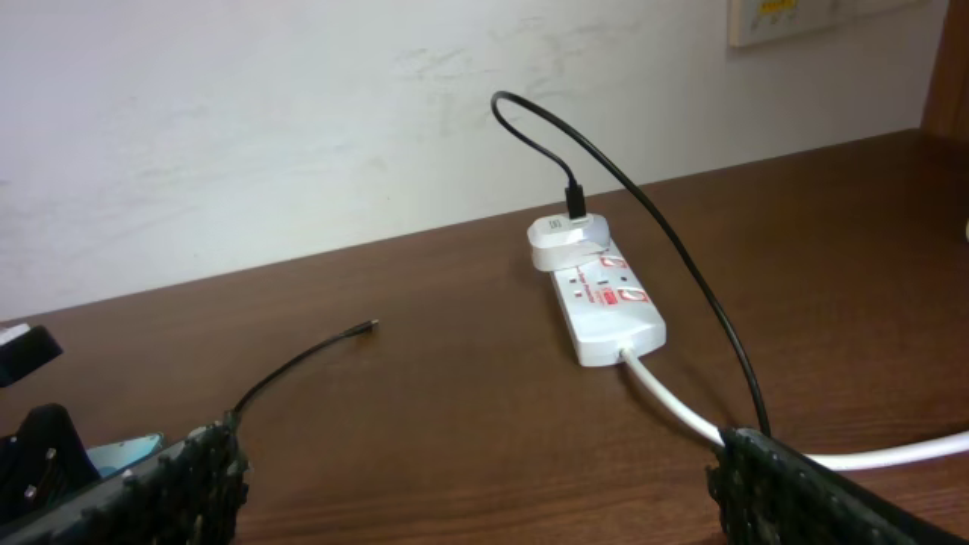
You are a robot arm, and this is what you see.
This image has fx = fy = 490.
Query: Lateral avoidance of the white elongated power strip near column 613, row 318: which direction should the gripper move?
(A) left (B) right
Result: (A) left
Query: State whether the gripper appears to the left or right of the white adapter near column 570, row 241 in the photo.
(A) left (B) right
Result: (A) left
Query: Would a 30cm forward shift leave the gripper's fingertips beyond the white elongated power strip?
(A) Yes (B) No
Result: (A) Yes
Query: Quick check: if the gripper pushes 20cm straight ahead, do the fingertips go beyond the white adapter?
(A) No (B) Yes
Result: (A) No
